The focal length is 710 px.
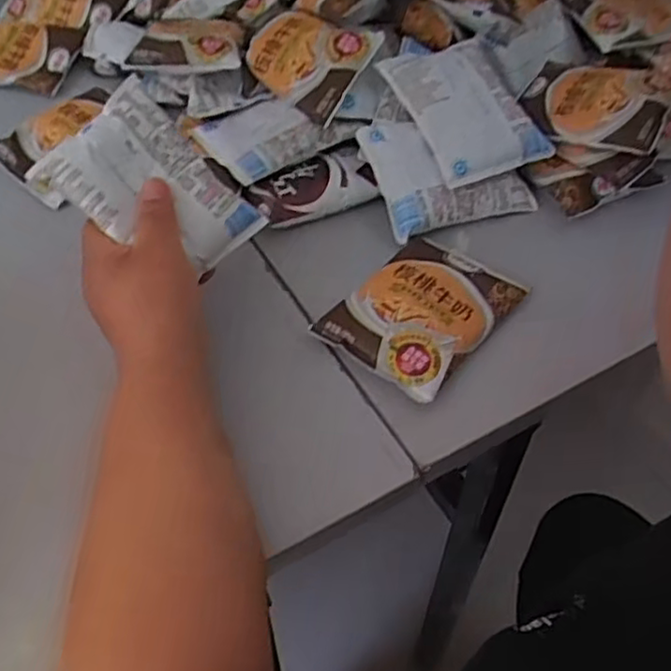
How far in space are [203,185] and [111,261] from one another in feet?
0.28

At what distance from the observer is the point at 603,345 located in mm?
491

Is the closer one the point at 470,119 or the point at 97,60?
the point at 470,119

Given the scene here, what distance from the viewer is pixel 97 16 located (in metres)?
0.72

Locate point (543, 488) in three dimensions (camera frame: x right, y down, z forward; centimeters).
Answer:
(22.6, 16.7, 77.5)

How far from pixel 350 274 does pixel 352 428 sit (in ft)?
0.57

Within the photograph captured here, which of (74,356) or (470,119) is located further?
(470,119)

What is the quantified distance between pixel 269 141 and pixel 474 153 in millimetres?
163

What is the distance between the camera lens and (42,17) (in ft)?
2.38

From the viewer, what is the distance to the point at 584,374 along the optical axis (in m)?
0.48

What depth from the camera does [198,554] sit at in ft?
1.17

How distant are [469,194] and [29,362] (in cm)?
33.8

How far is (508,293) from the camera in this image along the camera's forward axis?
50.8 cm

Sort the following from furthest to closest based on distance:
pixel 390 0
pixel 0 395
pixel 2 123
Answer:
pixel 2 123
pixel 390 0
pixel 0 395

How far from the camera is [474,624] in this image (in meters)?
1.00

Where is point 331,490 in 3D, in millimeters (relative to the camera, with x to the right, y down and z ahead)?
(-4, 158, 727)

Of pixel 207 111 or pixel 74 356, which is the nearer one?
pixel 74 356

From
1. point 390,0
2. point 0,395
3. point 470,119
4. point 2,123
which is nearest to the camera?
point 0,395

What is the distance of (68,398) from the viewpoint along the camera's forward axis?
0.44m

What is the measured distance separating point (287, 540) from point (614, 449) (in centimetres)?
35.3

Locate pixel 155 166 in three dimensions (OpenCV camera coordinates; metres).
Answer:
(-0.117, -0.110, 0.462)

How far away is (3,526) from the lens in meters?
0.41

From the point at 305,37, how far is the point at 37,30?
302 millimetres
